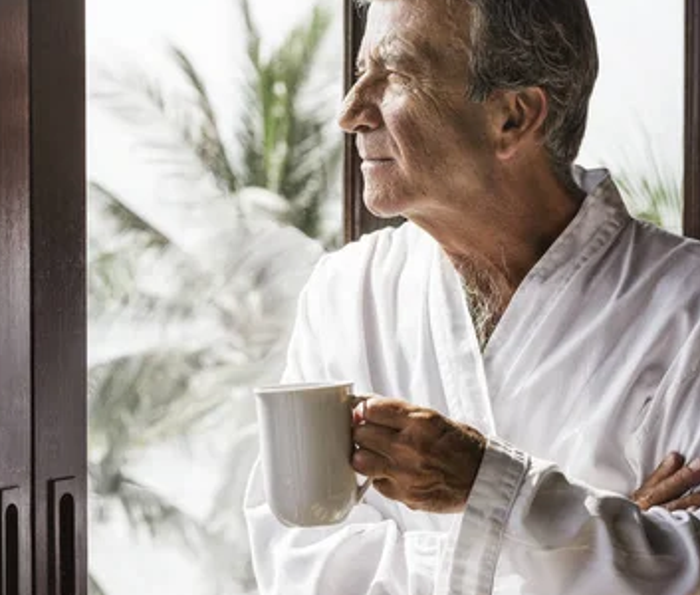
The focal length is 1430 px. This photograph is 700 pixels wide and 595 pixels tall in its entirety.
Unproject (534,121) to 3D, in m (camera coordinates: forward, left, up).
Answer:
(1.81, -0.23, 0.22)

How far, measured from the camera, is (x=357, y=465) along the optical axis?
1.42 meters

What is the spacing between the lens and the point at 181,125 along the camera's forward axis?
189cm

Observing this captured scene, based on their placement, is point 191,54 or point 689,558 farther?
point 191,54

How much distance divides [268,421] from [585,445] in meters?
0.50

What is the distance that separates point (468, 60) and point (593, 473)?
52cm

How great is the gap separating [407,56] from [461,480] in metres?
0.56

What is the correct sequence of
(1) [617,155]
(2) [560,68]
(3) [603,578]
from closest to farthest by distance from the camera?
(3) [603,578] → (2) [560,68] → (1) [617,155]

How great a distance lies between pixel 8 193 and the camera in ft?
5.34

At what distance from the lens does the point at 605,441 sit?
5.61 ft

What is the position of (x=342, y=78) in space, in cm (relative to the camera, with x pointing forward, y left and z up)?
(216, 1, 33)

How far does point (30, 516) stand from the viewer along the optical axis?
1665 millimetres

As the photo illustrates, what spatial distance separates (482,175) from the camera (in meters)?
1.79

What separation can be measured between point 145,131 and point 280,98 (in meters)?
0.29

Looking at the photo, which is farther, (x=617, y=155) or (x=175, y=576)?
(x=617, y=155)

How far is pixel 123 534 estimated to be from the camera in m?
1.82

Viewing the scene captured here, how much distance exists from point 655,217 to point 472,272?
0.94 meters

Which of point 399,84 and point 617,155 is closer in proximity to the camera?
point 399,84

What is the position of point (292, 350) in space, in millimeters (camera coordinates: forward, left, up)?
(1911, 77, -70)

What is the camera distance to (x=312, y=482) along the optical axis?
137 centimetres

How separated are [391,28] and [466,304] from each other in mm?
359

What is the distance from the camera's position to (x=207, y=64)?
1927mm

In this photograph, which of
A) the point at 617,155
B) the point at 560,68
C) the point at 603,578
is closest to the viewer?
the point at 603,578
